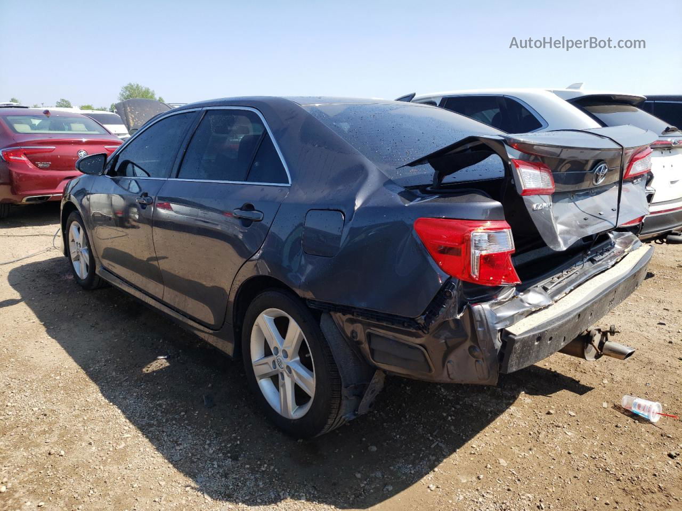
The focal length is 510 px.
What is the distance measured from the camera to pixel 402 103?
3.33 meters

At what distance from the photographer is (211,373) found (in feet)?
11.0

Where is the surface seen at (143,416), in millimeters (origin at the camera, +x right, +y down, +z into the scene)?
(-1114, 909, 2893)

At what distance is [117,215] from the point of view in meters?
3.89

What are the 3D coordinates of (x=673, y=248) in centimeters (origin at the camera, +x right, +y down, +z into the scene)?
(409, -8, 630)

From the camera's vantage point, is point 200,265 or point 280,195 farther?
point 200,265

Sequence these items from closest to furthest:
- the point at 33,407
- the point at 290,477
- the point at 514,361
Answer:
the point at 514,361, the point at 290,477, the point at 33,407

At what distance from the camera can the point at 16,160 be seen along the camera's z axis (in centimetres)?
745

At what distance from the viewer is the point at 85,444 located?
265 centimetres

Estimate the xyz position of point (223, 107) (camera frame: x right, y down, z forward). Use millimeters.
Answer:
(-733, -923, 3201)

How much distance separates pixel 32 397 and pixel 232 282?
1.49m

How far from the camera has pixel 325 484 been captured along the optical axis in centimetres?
236

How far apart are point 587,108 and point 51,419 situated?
5.60m

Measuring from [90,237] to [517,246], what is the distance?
3.64m

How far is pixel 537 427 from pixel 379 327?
4.02 ft

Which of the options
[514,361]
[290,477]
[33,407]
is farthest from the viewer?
[33,407]

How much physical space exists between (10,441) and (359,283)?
2068 mm

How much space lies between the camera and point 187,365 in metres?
3.47

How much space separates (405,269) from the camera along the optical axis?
2.03 meters

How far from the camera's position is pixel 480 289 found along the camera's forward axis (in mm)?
2047

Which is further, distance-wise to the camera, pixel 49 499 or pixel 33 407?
pixel 33 407

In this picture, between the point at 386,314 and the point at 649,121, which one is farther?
the point at 649,121

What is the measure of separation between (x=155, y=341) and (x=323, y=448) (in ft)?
5.94
